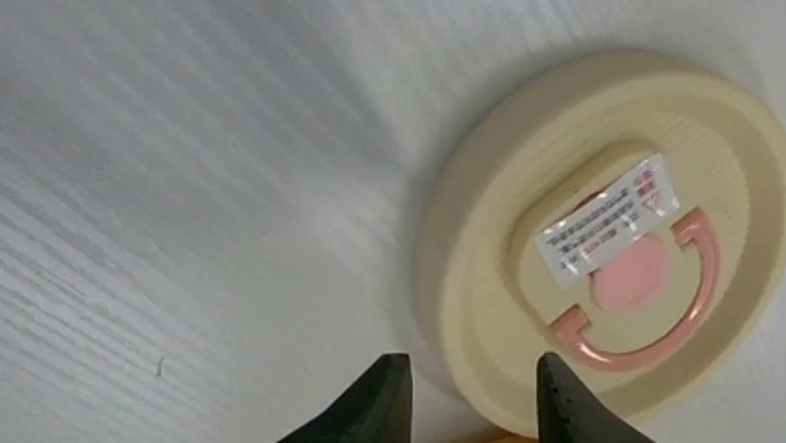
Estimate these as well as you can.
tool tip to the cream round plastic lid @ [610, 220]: 6.6 cm
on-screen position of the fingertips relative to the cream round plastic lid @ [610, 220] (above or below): below
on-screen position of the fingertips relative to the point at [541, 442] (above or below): above
